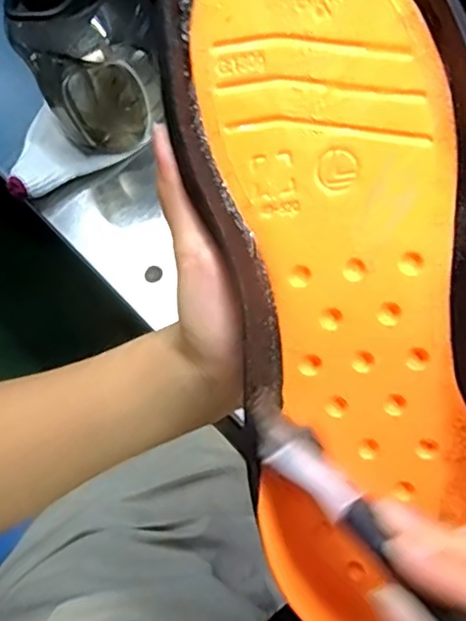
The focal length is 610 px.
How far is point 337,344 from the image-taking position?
241 millimetres

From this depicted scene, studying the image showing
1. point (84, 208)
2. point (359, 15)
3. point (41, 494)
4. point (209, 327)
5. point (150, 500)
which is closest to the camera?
point (359, 15)

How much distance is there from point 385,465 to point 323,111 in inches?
5.53

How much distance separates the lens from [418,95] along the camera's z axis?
0.718 ft

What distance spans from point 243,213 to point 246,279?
0.026m

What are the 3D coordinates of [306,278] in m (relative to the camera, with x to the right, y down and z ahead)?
(0.029, -0.013, 0.239)

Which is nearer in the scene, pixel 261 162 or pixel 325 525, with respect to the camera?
pixel 261 162

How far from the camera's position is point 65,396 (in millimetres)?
291

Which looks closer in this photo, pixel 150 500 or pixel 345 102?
pixel 345 102

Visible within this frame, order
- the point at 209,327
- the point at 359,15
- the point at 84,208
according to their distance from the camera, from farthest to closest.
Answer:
1. the point at 84,208
2. the point at 209,327
3. the point at 359,15

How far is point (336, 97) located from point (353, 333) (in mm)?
90

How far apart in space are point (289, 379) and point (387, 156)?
0.311 feet

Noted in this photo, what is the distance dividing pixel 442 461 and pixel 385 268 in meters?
0.077

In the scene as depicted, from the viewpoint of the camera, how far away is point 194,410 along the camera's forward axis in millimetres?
281

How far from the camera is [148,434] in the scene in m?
0.292

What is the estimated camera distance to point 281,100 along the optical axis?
0.228 m

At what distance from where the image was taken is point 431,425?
238mm

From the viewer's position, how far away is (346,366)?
24.1 cm

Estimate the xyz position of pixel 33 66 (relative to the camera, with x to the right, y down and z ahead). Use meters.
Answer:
(-0.170, -0.208, 0.505)

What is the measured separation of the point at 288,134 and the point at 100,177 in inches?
16.34

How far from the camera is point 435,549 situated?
0.629 ft

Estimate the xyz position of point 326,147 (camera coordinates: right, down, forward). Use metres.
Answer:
(0.036, -0.063, 0.230)

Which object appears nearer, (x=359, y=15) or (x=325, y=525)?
(x=359, y=15)
